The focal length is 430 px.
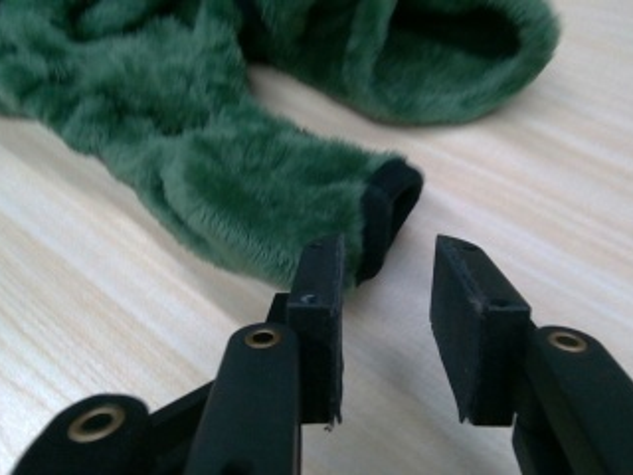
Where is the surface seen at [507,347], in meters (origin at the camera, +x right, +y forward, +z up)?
(0.032, 0.070, -0.018)

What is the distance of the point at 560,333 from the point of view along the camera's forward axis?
2.61 inches

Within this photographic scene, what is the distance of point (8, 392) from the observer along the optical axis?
133 mm

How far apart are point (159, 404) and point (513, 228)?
0.13m

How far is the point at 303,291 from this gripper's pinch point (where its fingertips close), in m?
0.04

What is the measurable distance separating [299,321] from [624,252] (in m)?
0.13

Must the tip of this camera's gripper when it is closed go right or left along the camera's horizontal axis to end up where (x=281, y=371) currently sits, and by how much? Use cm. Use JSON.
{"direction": "left", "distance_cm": 2.1}

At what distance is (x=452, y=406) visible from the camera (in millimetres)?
123

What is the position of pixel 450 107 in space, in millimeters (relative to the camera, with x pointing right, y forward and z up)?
(56, 177, 55)

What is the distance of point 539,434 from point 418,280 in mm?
82

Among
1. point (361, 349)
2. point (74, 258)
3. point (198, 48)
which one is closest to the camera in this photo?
point (361, 349)

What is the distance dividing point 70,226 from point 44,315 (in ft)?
0.11

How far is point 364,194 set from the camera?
4.32 inches

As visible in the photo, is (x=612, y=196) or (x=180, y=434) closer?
(x=180, y=434)

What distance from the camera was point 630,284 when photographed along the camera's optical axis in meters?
0.14

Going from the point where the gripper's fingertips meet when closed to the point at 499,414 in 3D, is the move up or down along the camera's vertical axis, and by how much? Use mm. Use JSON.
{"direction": "down", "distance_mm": 24}

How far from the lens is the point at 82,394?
131mm

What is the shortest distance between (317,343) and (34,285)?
0.405 ft

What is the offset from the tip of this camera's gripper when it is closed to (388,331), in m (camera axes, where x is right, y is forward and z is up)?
(0.007, 0.024, -0.023)

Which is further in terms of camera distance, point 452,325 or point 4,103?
point 4,103

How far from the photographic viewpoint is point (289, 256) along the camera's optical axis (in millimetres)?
105

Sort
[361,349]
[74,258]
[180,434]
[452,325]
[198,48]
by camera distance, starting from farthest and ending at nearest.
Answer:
[198,48], [74,258], [361,349], [452,325], [180,434]

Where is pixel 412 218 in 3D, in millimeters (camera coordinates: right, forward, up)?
(35, 156, 7)

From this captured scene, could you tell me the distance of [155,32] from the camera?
185 mm

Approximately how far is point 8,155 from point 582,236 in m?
0.22

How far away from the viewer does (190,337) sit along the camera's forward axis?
0.14m
